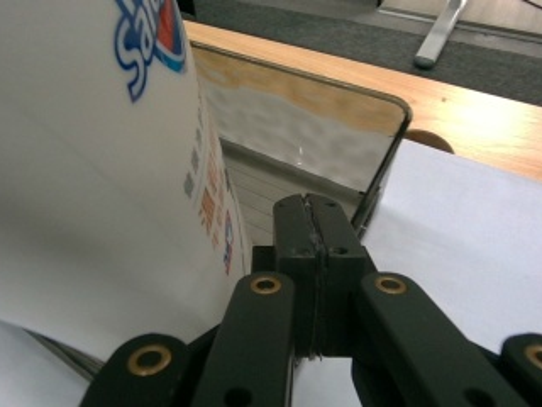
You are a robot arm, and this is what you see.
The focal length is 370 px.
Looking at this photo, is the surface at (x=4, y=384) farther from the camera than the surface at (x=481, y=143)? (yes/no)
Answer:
No.
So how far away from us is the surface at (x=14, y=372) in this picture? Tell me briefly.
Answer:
From where the picture was taken, the surface at (x=14, y=372) is about 18.6 cm away.
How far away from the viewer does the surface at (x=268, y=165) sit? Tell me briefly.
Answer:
Looking through the camera, the surface at (x=268, y=165) is about 24.3 cm away.
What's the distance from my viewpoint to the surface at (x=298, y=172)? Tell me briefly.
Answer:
The range from the camera to the surface at (x=298, y=172) is 23.7 cm.
